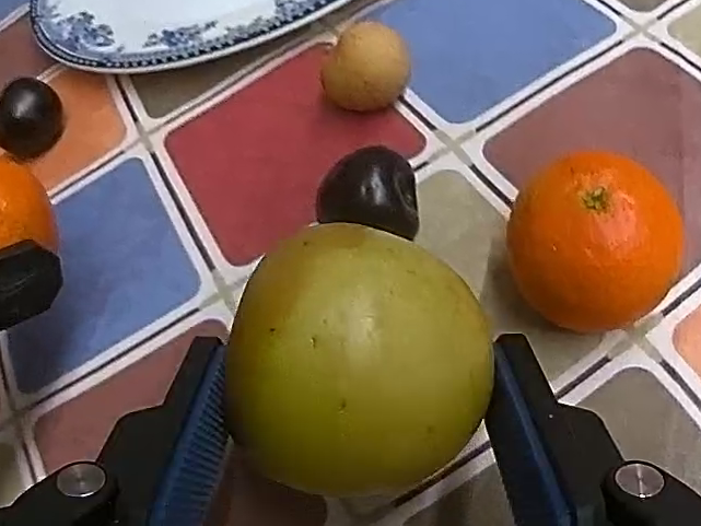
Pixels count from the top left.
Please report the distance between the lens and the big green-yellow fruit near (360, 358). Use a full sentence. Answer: Along the camera's viewing axis, the big green-yellow fruit near (360, 358) is 9.8 cm out.
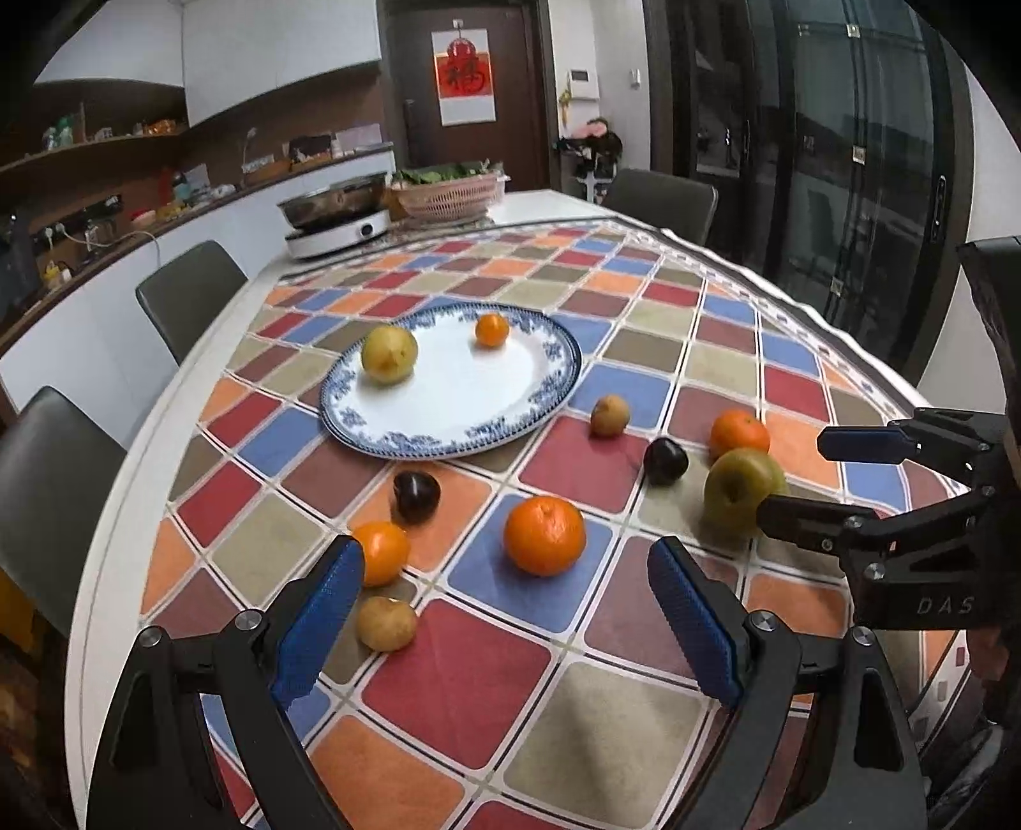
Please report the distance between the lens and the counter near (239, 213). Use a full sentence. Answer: Along the camera's viewing axis, the counter near (239, 213) is 137.6 cm out.
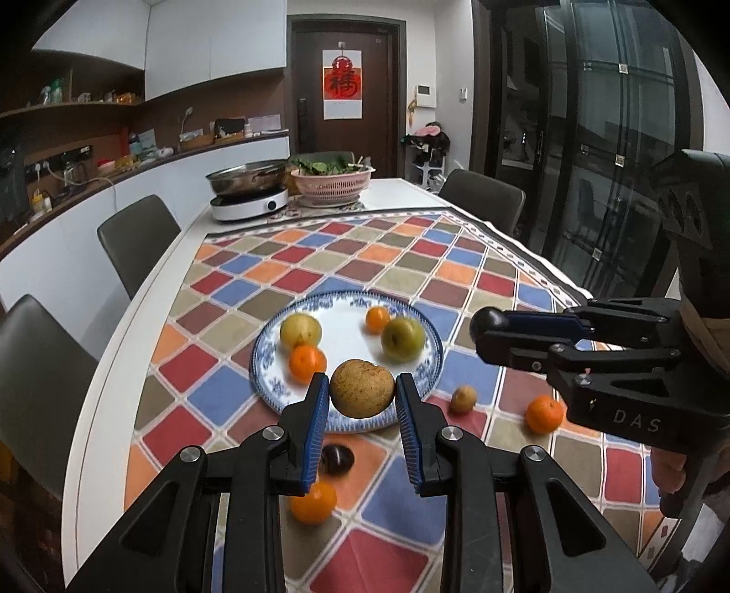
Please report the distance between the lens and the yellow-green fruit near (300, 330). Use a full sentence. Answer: Along the camera's viewing axis, the yellow-green fruit near (300, 330) is 29.4 cm out.
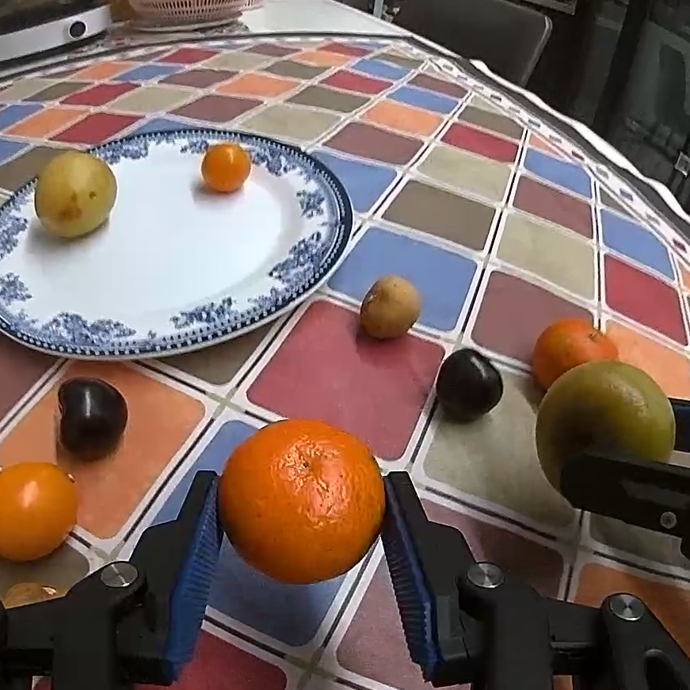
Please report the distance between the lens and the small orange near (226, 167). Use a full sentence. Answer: Along the camera's viewing axis, the small orange near (226, 167) is 27.2 cm out.
